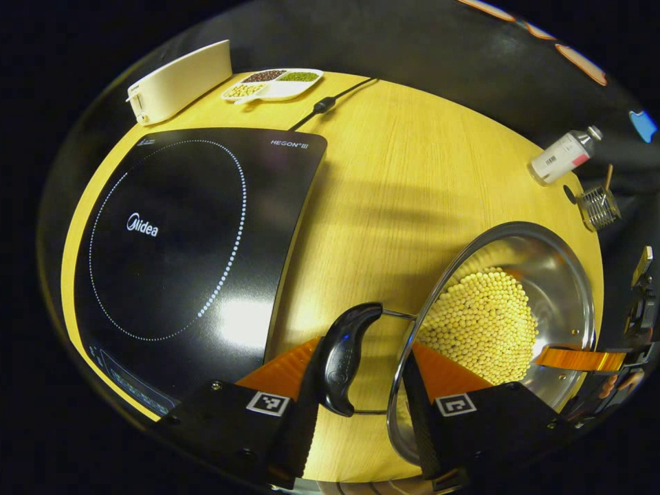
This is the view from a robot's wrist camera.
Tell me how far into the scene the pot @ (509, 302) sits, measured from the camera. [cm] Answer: 17.7 cm
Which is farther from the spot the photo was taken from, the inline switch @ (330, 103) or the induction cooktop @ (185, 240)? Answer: the inline switch
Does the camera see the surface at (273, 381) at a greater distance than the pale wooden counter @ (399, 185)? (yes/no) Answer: no
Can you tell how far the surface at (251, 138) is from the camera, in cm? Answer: 17.0 cm
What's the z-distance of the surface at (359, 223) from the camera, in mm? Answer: 209 mm
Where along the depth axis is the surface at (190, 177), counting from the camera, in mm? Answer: 158 mm
